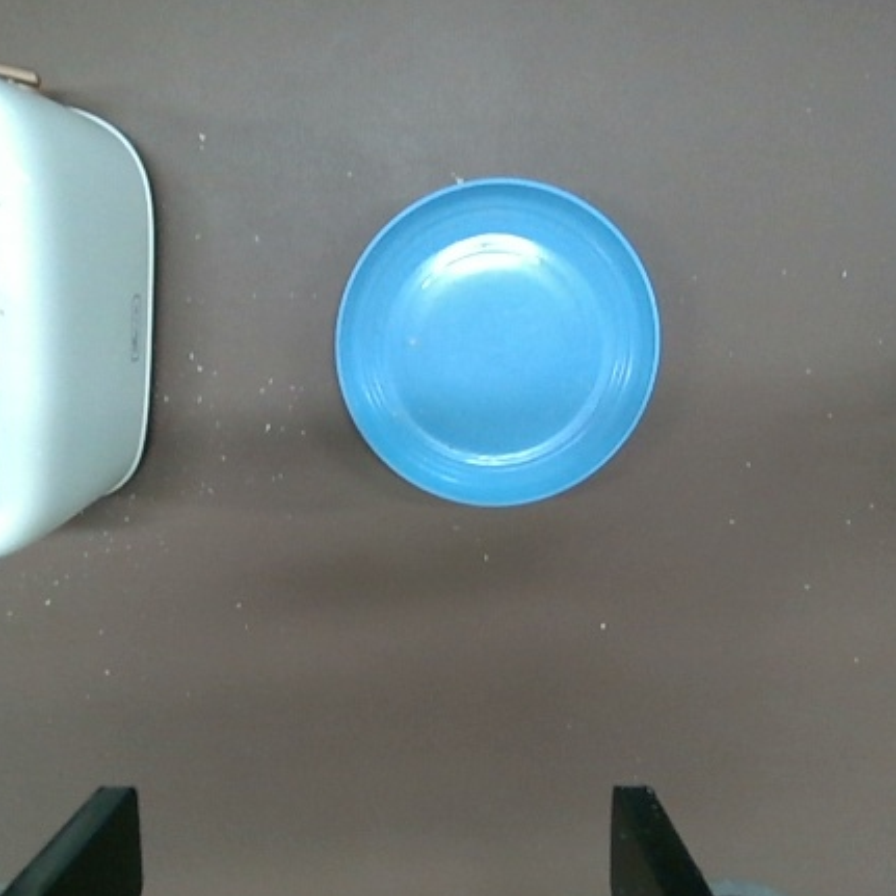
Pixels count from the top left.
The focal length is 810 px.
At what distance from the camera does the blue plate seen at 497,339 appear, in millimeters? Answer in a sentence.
The blue plate seen at 497,339 lies at roughly 510mm from the camera.
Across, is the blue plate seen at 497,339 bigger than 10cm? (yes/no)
yes
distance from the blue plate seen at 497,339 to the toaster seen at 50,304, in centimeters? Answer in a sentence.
The distance of the blue plate seen at 497,339 from the toaster seen at 50,304 is about 26cm.
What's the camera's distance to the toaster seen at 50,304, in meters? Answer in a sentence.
From the lens, the toaster seen at 50,304 is about 0.36m away.
